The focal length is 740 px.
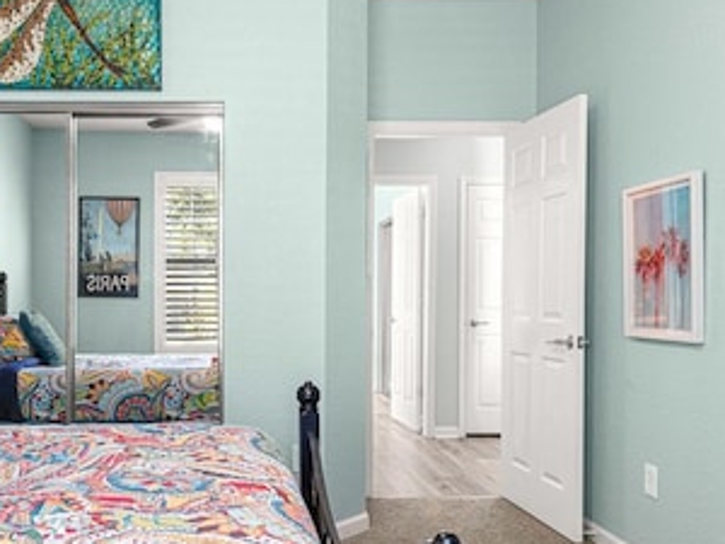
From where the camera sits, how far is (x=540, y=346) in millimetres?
4069

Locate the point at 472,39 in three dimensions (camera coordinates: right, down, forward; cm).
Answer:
(60, -133, 447)

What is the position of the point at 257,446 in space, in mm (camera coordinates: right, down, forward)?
(-325, 528, 2216)

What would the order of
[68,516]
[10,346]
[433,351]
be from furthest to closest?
[433,351]
[10,346]
[68,516]

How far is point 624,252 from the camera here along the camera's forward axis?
11.5 ft

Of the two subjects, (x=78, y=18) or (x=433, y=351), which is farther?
(x=433, y=351)

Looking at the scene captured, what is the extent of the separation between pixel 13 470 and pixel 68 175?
1916 mm

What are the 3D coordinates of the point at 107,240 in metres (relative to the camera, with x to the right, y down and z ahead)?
(-1.23, -0.15, 3.42)

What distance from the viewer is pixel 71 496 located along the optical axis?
1529 mm

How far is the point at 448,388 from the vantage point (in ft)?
21.0

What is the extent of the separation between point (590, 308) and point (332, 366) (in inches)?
51.6

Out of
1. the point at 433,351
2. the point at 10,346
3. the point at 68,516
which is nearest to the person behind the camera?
the point at 68,516

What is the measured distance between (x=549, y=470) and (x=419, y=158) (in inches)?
126

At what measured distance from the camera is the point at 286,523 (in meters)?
1.43

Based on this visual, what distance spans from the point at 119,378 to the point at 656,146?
2550mm

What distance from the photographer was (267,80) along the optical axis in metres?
3.50

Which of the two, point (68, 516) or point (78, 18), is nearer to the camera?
point (68, 516)

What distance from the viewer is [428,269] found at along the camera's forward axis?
642 cm

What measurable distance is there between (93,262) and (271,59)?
1281 mm

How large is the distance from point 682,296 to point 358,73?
5.85ft

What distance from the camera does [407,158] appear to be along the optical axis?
6435 mm

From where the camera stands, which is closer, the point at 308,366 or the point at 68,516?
the point at 68,516

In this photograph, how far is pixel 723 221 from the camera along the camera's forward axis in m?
2.87
